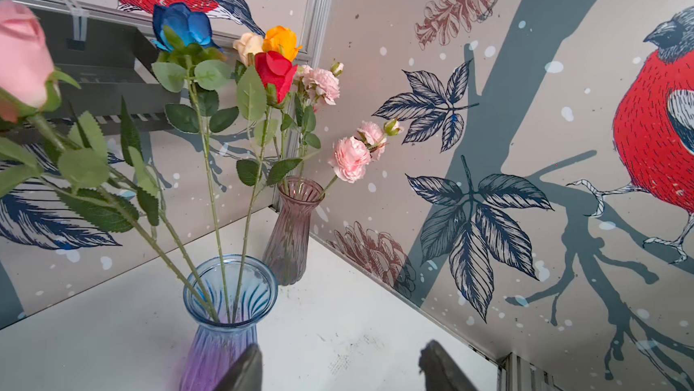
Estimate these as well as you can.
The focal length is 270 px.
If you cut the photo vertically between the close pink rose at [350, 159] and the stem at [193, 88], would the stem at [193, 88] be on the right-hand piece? No.
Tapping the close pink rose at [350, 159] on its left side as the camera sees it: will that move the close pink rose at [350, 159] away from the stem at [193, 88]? Yes.
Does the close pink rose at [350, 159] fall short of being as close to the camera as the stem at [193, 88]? Yes.
